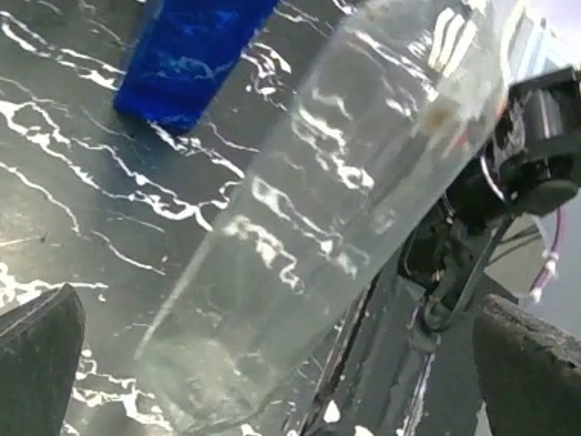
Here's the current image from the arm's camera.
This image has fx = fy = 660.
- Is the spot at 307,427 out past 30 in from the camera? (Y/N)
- N.
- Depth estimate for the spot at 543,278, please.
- ~23.4 in.
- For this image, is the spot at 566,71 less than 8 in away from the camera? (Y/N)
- N.
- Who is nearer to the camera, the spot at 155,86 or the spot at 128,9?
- The spot at 155,86.
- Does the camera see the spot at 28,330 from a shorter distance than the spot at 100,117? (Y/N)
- Y.
